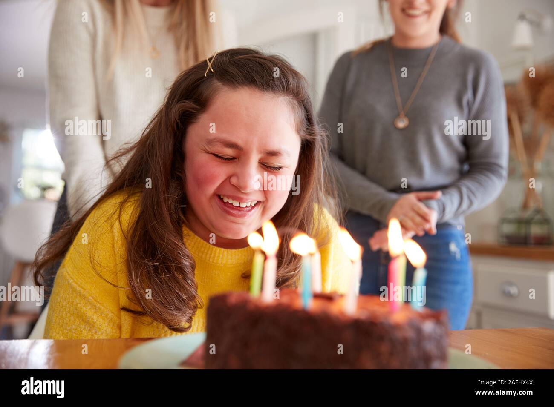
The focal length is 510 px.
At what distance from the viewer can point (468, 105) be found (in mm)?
1321

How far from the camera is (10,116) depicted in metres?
7.58

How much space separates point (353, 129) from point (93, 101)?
2.20ft

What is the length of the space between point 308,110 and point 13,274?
3.27m

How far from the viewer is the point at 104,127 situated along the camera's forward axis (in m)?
1.31

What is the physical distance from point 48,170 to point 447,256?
7.32m

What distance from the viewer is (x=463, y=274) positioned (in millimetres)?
1229

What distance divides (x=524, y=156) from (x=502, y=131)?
155cm

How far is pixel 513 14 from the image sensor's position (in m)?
2.94

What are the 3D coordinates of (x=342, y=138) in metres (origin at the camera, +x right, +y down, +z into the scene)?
(0.18, -0.18, 1.39)

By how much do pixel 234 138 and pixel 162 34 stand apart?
0.71 meters

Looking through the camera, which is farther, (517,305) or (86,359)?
(517,305)

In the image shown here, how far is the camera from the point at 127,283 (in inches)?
32.9

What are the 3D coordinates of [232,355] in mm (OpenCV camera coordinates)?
(-40, 136, 462)

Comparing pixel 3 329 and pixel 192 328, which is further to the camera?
pixel 3 329

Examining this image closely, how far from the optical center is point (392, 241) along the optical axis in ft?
1.74

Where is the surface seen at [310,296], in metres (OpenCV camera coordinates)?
(0.03, 0.08, 0.47)

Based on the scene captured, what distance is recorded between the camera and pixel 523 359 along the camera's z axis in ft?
1.76

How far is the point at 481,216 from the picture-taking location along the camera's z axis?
307cm

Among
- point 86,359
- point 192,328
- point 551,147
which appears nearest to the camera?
point 86,359

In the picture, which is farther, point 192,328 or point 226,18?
point 226,18

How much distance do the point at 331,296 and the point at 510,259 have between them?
6.79ft

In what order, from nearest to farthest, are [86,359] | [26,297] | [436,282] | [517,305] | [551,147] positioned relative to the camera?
[86,359]
[436,282]
[517,305]
[551,147]
[26,297]
